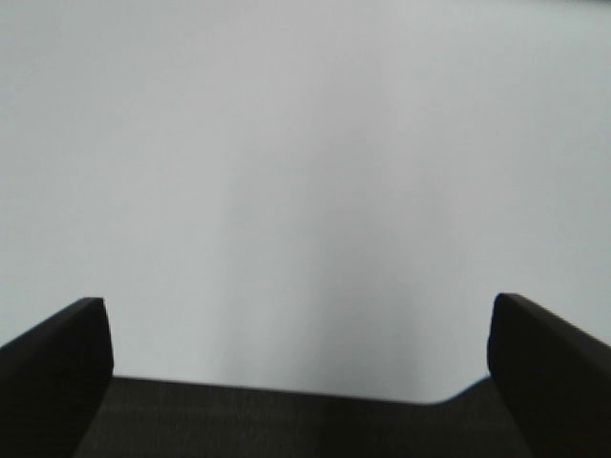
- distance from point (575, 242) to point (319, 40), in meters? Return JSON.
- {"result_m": 0.237}
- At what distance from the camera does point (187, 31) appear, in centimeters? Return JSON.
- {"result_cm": 36.4}
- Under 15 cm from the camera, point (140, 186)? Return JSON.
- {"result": false}
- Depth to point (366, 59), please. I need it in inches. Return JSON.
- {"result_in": 14.3}
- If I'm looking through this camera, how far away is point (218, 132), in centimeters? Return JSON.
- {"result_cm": 34.4}
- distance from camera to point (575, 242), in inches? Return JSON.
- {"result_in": 12.9}
